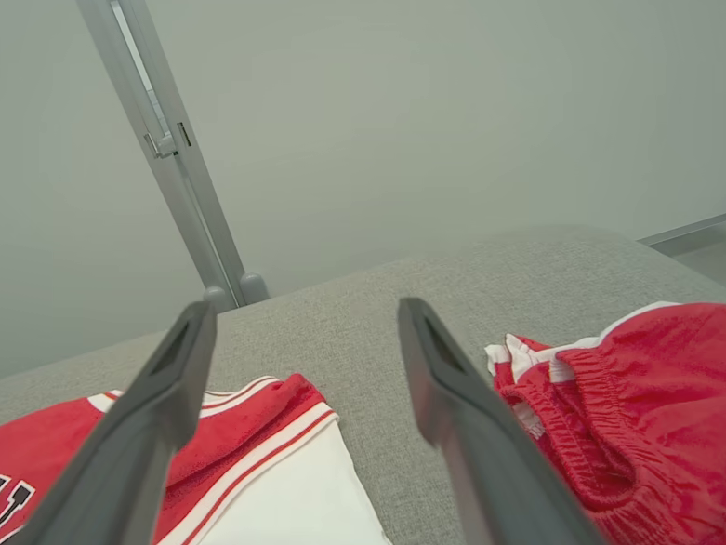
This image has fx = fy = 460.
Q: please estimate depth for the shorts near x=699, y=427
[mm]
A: Around 227 millimeters.
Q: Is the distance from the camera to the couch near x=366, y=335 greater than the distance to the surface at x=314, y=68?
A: No.
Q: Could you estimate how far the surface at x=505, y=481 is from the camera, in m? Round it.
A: Around 0.07 meters.
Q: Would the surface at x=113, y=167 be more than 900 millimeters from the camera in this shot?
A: No.
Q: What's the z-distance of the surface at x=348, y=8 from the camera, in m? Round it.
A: Around 0.55 meters.
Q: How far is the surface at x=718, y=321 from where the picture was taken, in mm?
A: Around 282 millimeters.
